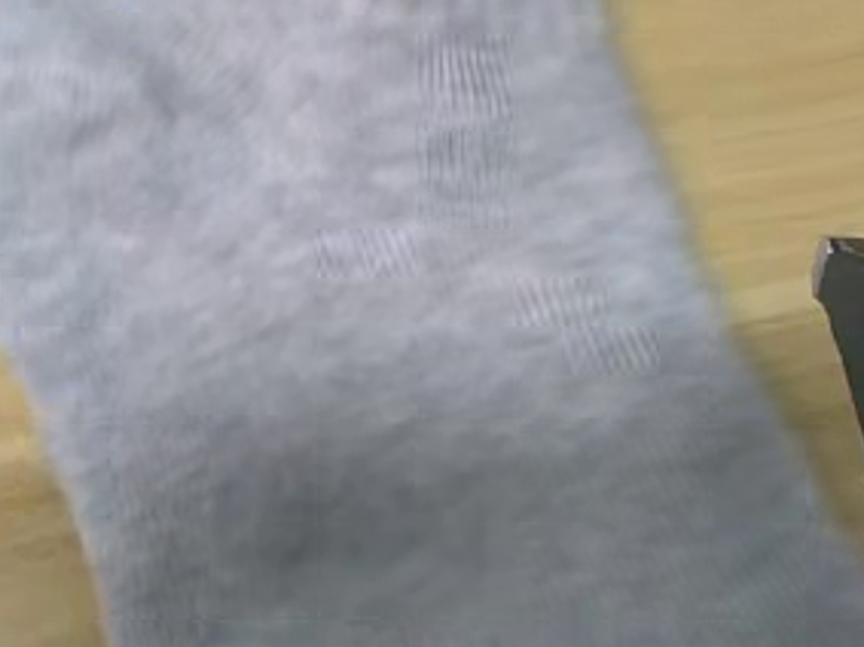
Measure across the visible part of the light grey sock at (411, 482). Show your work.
True size ~ 8.2 cm
Opposite edges: (112, 636), (726, 322)
Size in pixels = sqrt((726 - 112)**2 + (636 - 322)**2) = 690 px
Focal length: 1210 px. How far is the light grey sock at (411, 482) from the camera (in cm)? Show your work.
Depth = focal length * true size / size in pixels = 1210 * 8.2 / 690 = 14.4 cm
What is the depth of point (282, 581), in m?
0.136
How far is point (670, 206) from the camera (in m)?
0.155
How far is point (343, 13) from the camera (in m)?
0.166
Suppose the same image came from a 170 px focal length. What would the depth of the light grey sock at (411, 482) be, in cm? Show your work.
Depth = focal length * true size / size in pixels = 170 * 8.2 / 690 = 2.0 cm
